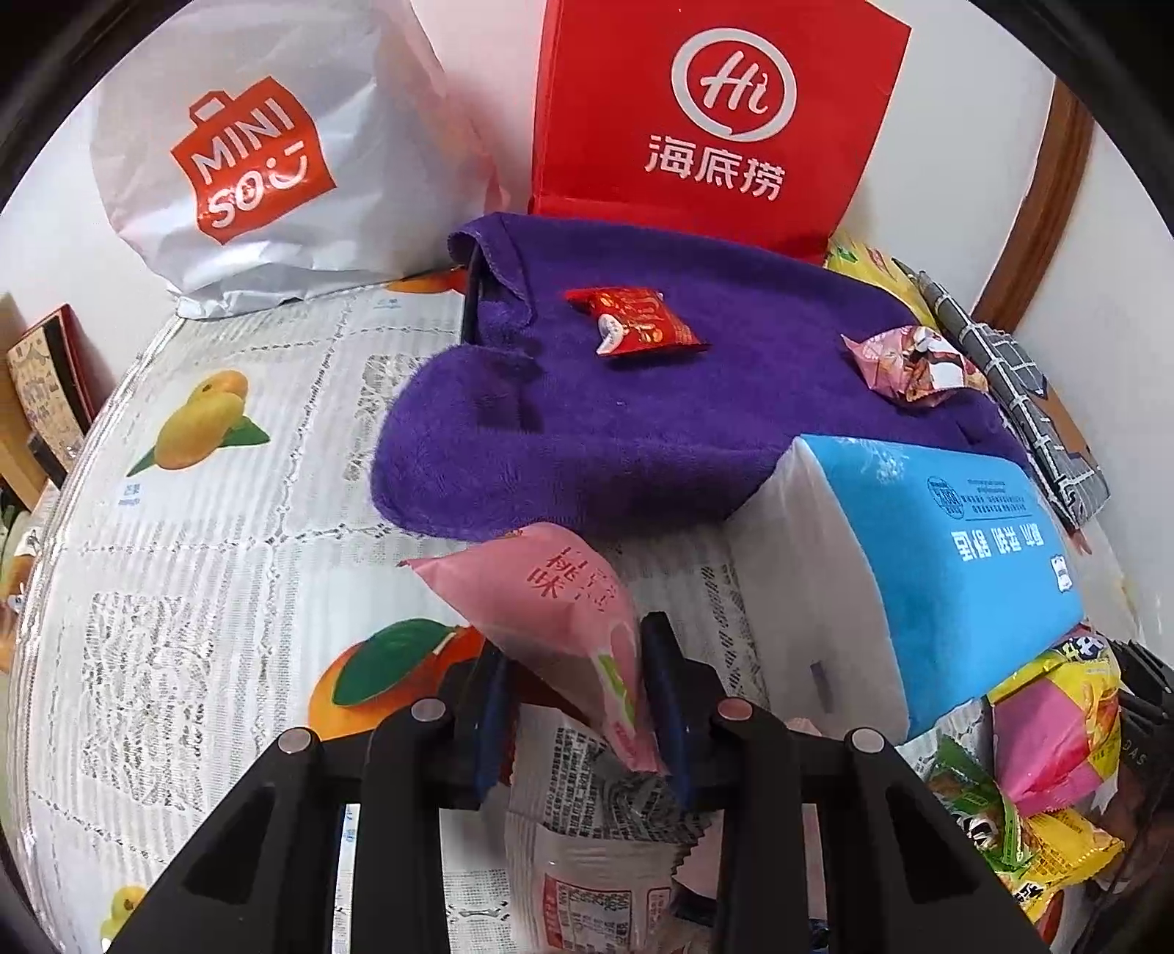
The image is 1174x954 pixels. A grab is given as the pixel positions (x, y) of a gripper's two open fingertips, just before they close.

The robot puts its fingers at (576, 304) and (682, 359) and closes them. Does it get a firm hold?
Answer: No

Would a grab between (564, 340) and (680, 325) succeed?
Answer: Yes

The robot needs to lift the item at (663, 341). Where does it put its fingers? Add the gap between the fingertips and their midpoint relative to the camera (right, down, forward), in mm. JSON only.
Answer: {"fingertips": [[547, 339], [704, 335]], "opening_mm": 87, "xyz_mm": [27, -88, 214]}

